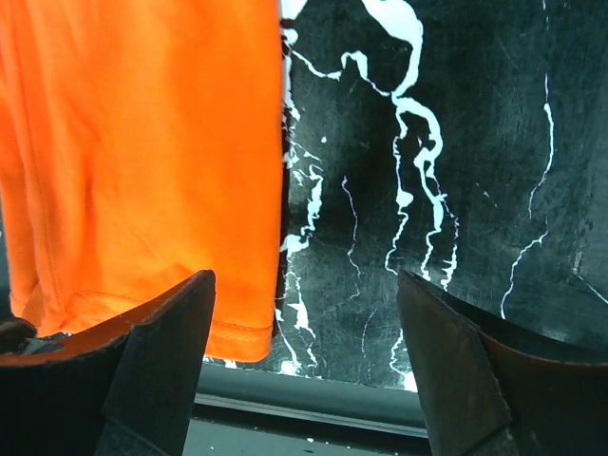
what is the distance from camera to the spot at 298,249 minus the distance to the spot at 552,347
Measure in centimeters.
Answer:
10.9 centimetres.
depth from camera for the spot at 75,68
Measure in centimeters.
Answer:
16.7 centimetres.
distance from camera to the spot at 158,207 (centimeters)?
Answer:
18.6 centimetres.
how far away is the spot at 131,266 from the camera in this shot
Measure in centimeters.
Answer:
20.1 centimetres.
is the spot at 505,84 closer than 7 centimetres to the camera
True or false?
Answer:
False.
